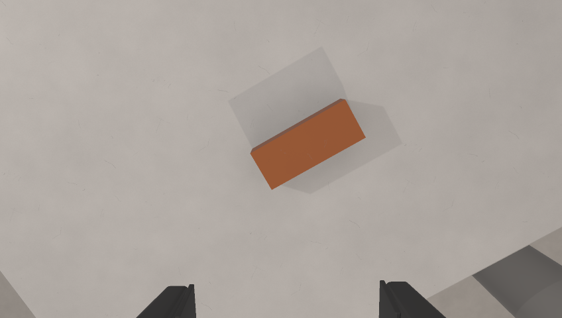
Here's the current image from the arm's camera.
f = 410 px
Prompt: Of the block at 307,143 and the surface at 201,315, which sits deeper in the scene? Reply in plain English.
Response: That's the surface at 201,315.

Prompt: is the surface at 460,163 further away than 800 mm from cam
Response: no

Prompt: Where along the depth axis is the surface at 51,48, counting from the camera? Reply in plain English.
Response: The depth is 330 mm.

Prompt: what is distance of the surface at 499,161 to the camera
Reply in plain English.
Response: It's 346 mm away.

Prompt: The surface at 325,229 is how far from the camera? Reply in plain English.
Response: 356 mm.

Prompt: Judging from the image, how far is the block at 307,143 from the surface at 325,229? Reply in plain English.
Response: They're about 85 mm apart.

